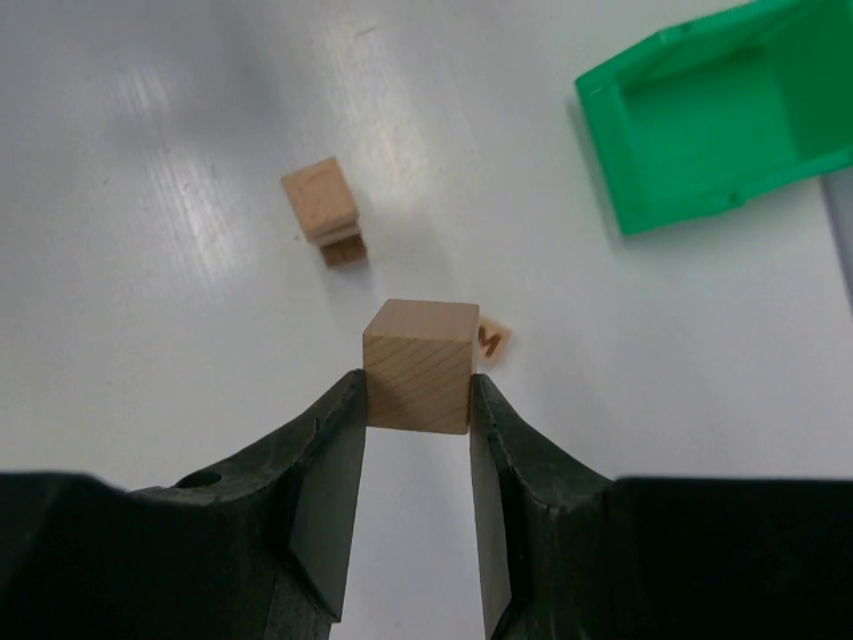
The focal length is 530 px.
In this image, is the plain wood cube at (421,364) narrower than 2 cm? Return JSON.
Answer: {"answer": false}
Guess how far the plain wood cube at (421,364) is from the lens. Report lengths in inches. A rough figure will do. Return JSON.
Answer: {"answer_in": 6}
